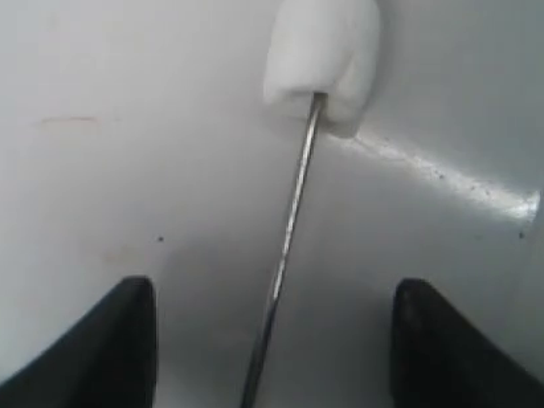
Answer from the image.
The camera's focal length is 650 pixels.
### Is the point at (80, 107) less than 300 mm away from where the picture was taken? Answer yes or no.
yes

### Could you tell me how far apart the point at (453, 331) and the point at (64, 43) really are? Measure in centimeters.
10.5

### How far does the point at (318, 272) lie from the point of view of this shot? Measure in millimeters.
135

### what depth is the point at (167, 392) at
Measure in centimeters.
13.1

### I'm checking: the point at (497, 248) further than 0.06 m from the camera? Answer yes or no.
yes

